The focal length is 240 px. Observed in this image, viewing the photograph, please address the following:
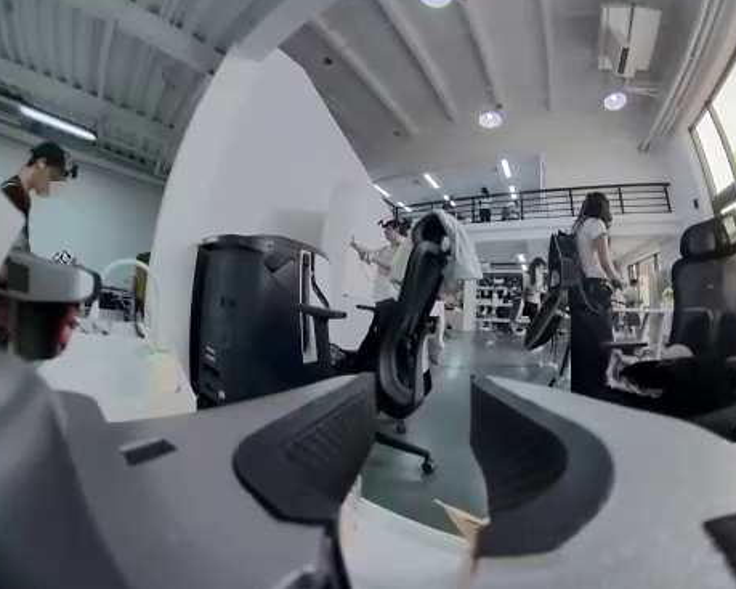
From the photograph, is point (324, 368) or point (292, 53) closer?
point (324, 368)

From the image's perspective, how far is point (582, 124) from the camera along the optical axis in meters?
3.332

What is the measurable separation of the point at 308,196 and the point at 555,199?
506.9cm

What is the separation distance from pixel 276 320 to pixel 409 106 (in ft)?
21.881

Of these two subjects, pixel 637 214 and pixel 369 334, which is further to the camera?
pixel 637 214

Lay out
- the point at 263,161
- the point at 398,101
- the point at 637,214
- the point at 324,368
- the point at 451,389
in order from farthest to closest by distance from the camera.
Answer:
the point at 398,101
the point at 637,214
the point at 263,161
the point at 451,389
the point at 324,368

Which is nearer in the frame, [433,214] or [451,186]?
[433,214]

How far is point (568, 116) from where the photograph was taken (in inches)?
137.47

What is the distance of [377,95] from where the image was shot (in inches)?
186.41

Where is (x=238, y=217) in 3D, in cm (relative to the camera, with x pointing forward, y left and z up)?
(212.4, 122.7, 67.2)

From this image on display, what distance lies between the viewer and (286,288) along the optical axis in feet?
4.111

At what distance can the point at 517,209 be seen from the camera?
470.9 centimetres

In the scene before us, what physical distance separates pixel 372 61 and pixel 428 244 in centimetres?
591.8

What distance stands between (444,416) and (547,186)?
568.0 centimetres

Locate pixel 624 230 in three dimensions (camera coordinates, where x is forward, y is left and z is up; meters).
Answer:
(3.044, -5.092, 1.145)

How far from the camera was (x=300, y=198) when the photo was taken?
2728 millimetres

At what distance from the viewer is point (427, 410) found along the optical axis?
1629 millimetres

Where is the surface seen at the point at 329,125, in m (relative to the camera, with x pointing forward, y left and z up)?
(3.025, 0.652, 2.375)

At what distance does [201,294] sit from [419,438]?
1.464 metres

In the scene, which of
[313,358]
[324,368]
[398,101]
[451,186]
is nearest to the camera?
[324,368]

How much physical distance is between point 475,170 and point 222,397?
712.4 cm

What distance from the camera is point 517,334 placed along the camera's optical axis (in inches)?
183.18

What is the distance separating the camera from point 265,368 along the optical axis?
3.864ft
